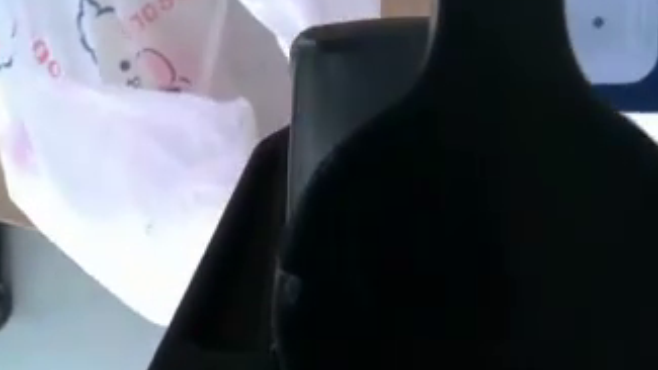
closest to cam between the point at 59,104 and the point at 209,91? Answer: the point at 59,104
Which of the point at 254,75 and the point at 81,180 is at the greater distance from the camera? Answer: the point at 254,75
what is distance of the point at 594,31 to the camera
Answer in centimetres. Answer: 26.9 cm
